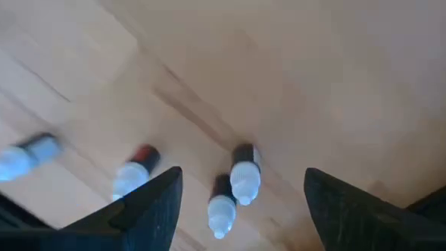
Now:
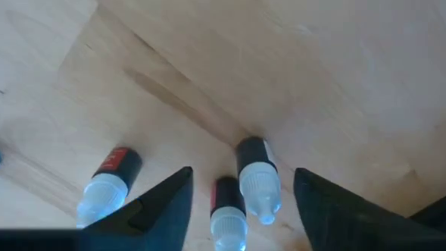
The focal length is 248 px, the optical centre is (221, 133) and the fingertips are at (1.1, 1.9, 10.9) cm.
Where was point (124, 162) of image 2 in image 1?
[146, 155]
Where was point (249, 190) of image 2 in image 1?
[236, 183]
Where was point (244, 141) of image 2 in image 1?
[239, 146]
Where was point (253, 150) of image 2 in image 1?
[243, 153]
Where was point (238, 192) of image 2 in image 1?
[230, 185]
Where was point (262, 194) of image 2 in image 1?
[246, 187]
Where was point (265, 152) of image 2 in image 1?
[252, 154]
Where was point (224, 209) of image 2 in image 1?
[219, 197]
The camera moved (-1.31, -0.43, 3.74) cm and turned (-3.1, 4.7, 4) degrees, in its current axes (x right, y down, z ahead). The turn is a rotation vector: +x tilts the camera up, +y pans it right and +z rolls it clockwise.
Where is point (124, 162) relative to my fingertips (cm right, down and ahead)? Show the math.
In image 1: (146, 155)
Lens distortion: small
Without the rotation = (146, 155) rotated by (3.1, -4.7, -4) degrees = (125, 148)
Disparity in y = 148 − 162 = -14 px
Pixels from centre = 148 − 133 = 15 px
Depth = (focal length × move down − pixels from centre × move ahead) ÷ disparity = (248 × (-0.43) − 15 × 3.74) ÷ (-14) = (-106.64 − 56.1) ÷ (-14) = -162.74 ÷ (-14) = 11.6 cm
Right of the camera = (x − centre x) × depth ÷ focal length = (124 − 221) × 11.6 ÷ 248 = -4.5 cm
Down from the camera = (y − centre y) × depth ÷ focal length = (162 − 133) × 11.6 ÷ 248 = 1.4 cm
Offset = (right, down, depth) − fingertips = (-4.5, 1.4, 11.6) − (1.1, 1.9, 10.9) = (-5.6, -0.5, 0.7) cm
Between the fingers? no
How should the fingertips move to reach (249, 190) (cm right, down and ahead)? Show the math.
In image 1: (236, 183)
Lens distortion: small
Without the rotation = (236, 183) rotated by (3.1, -4.7, -4) degrees = (219, 169)
Disparity in x = 219 − 249 = -30 px
Pixels from centre = 219 − 221 = -2 px
Depth = (focal length × move right − pixels from centre × move ahead) ÷ disparity = (248 × (-1.31) − (-2) × 3.74) ÷ (-30) = (-324.88 − (-7.48)) ÷ (-30) = -317.4 ÷ (-30) = 10.6 cm
Right of the camera = (x − centre x) × depth ÷ focal length = (249 − 221) × 10.6 ÷ 248 = 1.2 cm
Down from the camera = (y − centre y) × depth ÷ focal length = (190 − 133) × 10.6 ÷ 248 = 2.4 cm
Offset = (right, down, depth) − fingertips = (1.2, 2.4, 10.6) − (1.1, 1.9, 10.9) = (0.1, 0.5, -0.3) cm
Between the fingers? yes
